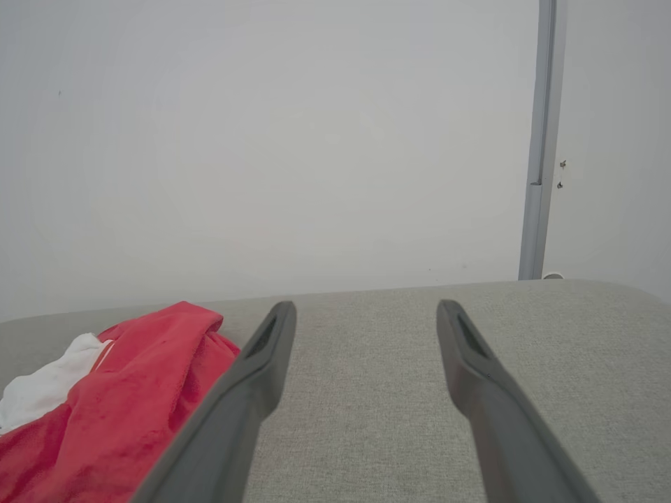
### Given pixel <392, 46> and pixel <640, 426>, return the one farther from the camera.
pixel <392, 46>

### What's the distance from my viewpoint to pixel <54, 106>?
~60.5 cm

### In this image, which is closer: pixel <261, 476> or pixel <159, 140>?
pixel <261, 476>

